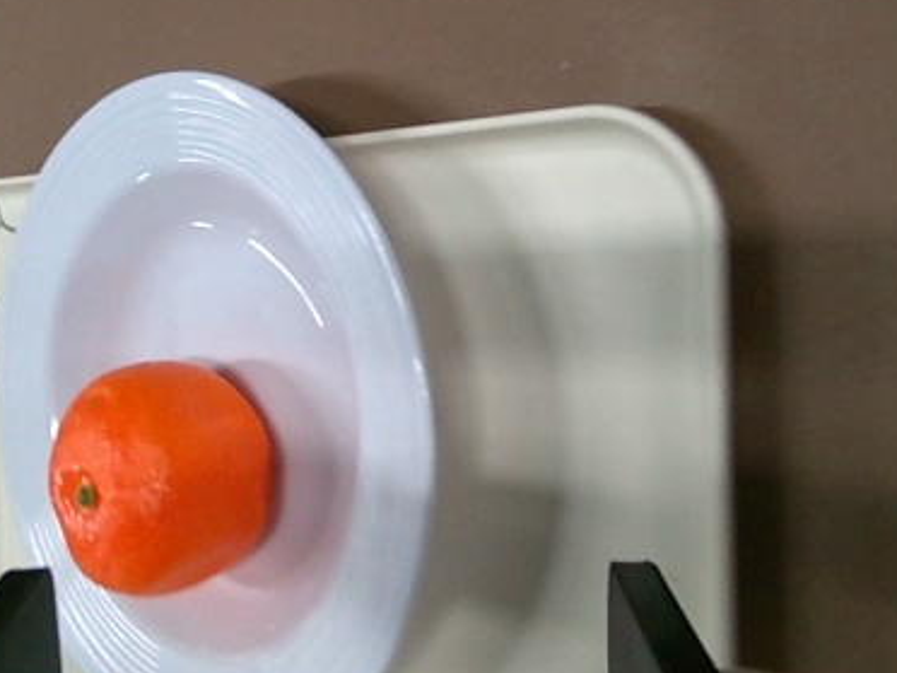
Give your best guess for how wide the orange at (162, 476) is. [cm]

6.9 centimeters wide.

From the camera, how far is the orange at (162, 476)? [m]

Somewhere near 0.276 meters.

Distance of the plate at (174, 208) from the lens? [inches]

That's 13.1 inches.

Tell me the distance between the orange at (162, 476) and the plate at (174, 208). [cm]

Looks like 9.9 centimeters.

